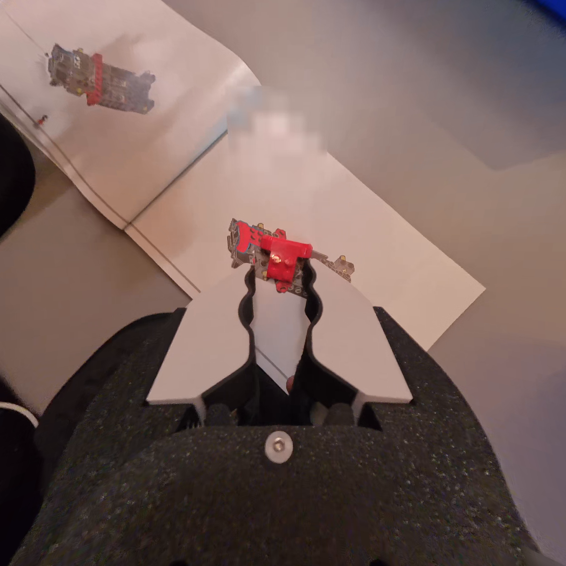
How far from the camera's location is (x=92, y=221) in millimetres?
155

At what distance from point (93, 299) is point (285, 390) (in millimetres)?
133

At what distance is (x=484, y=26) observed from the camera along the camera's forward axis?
16.1 cm

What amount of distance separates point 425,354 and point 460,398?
0.048 ft

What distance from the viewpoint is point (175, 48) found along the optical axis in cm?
15.8

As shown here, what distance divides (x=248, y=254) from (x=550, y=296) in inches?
7.32

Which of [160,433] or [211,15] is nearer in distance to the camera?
[160,433]

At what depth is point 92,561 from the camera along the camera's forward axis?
3.7 centimetres

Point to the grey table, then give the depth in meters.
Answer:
(429, 92), 0.158 meters

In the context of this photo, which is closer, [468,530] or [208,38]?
[468,530]

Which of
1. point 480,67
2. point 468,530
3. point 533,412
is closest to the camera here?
point 468,530

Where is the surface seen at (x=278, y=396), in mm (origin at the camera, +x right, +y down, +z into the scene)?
(-2, 63, 132)

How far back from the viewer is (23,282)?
0.152m

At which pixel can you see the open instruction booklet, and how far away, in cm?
[306, 199], 15.1 cm

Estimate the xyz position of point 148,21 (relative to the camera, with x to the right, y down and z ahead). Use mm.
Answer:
(-92, -179, 162)

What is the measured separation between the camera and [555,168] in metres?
0.152

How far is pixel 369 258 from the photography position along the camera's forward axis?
0.482 feet

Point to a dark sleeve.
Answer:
(12, 171)

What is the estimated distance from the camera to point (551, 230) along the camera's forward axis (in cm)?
14.8

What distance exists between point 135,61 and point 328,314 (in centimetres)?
20.9
